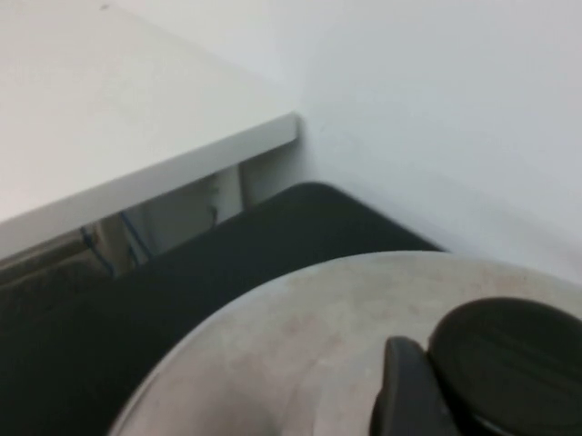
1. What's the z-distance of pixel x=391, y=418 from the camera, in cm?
8.4 cm
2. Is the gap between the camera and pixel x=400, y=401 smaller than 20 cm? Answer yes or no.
yes
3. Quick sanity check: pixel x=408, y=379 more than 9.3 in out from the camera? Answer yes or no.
no
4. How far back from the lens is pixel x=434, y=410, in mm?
86 mm
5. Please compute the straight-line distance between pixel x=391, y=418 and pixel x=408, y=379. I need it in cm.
1.3 cm
